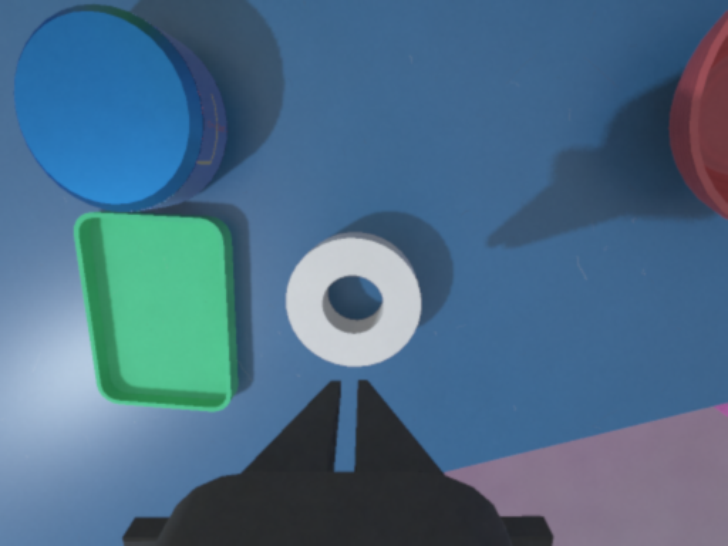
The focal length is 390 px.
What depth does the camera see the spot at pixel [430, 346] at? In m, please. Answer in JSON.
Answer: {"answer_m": 0.222}
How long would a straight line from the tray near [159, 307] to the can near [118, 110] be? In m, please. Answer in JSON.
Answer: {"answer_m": 0.107}
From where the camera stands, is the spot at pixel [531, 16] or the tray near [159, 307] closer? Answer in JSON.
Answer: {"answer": "spot at pixel [531, 16]"}
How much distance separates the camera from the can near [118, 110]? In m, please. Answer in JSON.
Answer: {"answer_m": 0.165}
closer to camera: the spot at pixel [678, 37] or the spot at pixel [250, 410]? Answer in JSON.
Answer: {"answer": "spot at pixel [678, 37]"}
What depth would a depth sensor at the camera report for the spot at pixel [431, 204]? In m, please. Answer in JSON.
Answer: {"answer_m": 0.201}
